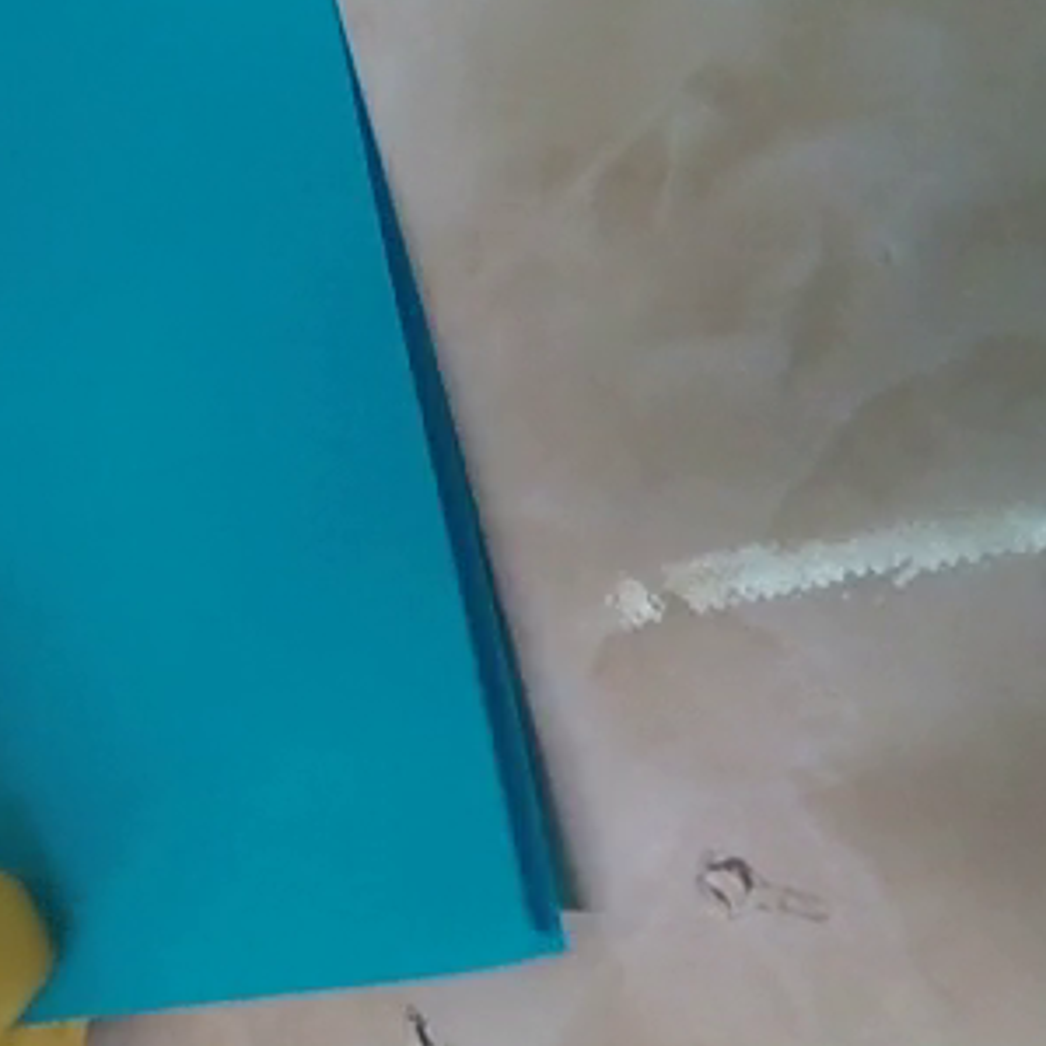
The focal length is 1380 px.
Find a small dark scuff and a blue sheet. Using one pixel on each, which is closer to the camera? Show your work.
Small dark scuff: at (729, 879), depth ~ 13.7 cm
Blue sheet: at (201, 669), depth ~ 17.7 cm
Depths: 13.7 < 17.7
Closer: small dark scuff
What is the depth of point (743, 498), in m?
0.127
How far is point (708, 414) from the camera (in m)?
0.128
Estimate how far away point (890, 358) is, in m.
0.115
